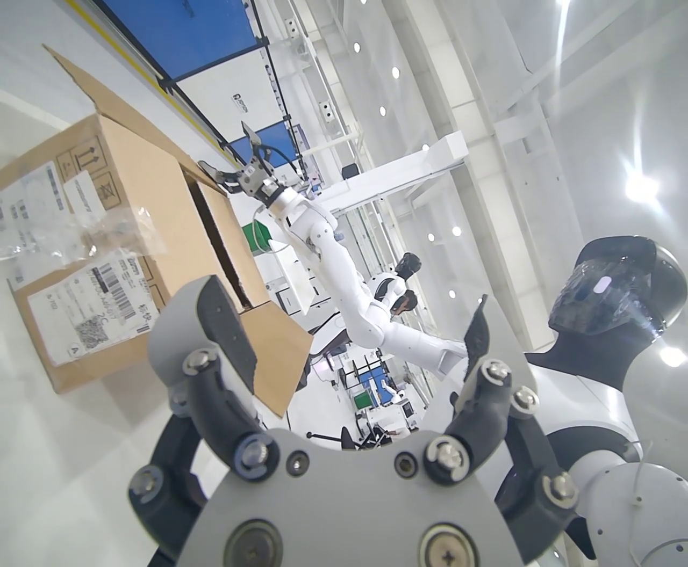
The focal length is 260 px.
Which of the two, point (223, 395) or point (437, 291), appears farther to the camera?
point (437, 291)

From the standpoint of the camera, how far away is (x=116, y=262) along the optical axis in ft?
0.764

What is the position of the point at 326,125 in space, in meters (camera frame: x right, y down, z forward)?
(-0.548, -3.466, 5.567)

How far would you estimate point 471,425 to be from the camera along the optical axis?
66 millimetres

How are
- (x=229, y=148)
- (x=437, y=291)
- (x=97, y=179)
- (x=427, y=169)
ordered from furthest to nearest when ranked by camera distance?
(x=437, y=291)
(x=427, y=169)
(x=229, y=148)
(x=97, y=179)

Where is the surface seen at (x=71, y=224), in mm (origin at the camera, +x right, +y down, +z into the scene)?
(-266, -56, 227)

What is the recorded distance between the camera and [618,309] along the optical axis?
39.5cm

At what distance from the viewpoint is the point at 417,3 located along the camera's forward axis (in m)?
3.715

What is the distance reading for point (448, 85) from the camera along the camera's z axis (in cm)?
400.0

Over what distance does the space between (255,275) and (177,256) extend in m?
0.242

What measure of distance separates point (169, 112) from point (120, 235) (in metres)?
3.088

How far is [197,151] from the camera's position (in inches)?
108.26

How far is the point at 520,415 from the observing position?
7.5cm

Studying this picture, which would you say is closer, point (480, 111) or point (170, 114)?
point (170, 114)

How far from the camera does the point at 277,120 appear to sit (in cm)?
352.1

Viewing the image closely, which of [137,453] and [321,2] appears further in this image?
[321,2]

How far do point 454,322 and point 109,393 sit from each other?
693.3cm

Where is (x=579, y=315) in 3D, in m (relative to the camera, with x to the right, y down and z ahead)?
(0.400, 0.058, 0.434)

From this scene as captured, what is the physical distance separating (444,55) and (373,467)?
5539 mm

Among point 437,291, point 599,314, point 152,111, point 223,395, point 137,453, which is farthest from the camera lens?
point 437,291

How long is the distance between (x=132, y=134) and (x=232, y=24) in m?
2.807

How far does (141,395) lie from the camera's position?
0.338 metres

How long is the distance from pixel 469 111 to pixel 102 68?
15.184ft
